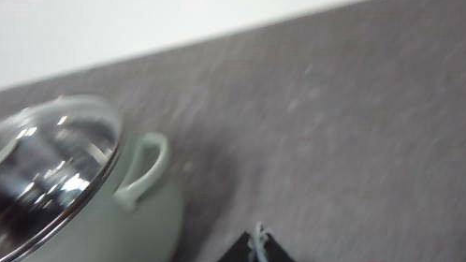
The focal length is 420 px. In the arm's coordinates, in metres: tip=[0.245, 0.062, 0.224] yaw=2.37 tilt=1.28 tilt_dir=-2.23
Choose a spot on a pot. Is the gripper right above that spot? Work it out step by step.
Pot: pixel (76, 236)
Spot straight below the gripper: below the picture
Error right in the picture ≈ -0.179 m
Error up in the picture ≈ 0.126 m
Picture right, in the arm's axes = (cos(yaw), sin(yaw)) = (cos(2.37), sin(2.37)) = (-0.717, 0.697)
Picture up, in the arm's axes = (-sin(yaw), cos(yaw)) = (-0.697, -0.717)
Move = error right · picture right + error up · picture up = -0.179 · (-0.717, 0.697) + 0.126 · (-0.697, -0.717) = (0.041, -0.215) m
New position = tip + move = (0.245, 0.062) + (0.041, -0.215) = (0.286, -0.153) m
Distance to move = √(0.041² + (-0.215)²) = 0.219 m
Lined up (within 0.02 m)? 0.219 ≥ 0.02, so no
